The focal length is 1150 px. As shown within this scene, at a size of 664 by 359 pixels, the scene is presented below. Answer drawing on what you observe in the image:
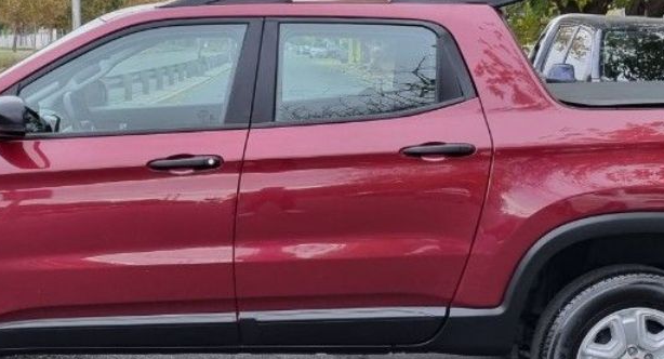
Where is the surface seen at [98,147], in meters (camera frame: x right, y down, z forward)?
(-0.93, -0.13, 4.56)

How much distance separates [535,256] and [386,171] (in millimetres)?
674

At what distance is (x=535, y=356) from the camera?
465 cm

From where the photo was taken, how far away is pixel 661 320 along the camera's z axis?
4.60 m

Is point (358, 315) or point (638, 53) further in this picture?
point (638, 53)

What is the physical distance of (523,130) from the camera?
4578 millimetres

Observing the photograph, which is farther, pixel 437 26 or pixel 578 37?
pixel 578 37

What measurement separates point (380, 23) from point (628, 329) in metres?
1.58

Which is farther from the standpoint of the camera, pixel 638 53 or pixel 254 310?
pixel 638 53

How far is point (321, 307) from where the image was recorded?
4651 mm

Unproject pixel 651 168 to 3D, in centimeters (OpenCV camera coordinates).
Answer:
(124, -4, 457)

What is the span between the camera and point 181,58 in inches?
191

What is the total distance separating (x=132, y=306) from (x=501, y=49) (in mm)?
1820

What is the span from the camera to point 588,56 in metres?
8.98

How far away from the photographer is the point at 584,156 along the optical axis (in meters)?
4.56

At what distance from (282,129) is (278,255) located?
19.8 inches

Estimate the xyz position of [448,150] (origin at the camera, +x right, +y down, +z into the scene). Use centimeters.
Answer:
(45, -11, 456)

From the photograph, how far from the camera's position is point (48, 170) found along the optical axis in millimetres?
4521

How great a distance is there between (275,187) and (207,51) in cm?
68

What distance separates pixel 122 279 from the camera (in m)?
4.57

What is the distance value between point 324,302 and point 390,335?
12.0 inches
